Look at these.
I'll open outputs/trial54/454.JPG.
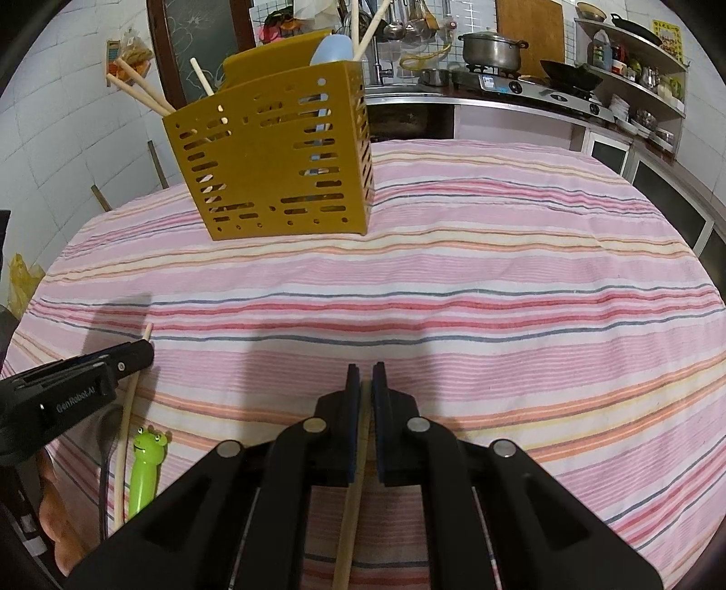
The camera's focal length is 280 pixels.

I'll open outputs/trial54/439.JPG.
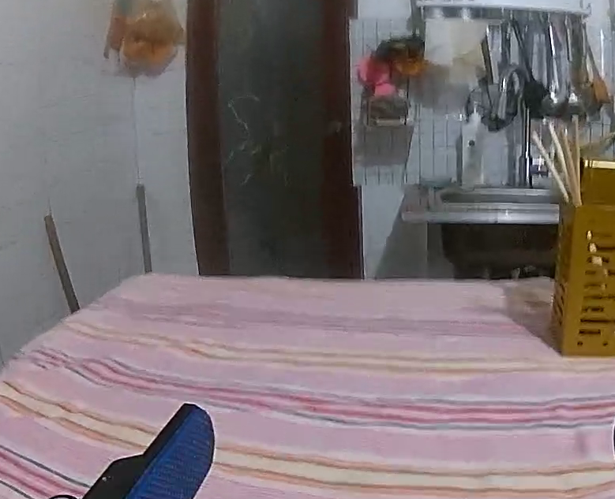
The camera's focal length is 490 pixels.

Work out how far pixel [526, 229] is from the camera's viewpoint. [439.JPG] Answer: 1.097 m
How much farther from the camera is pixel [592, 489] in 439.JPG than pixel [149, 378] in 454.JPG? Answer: 0.067 m
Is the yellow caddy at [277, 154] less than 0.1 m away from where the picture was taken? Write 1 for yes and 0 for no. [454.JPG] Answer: 0
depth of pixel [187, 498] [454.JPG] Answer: 0.043 m
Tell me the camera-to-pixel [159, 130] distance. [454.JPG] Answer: 1.152 m
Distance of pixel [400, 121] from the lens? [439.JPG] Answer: 1.424 m
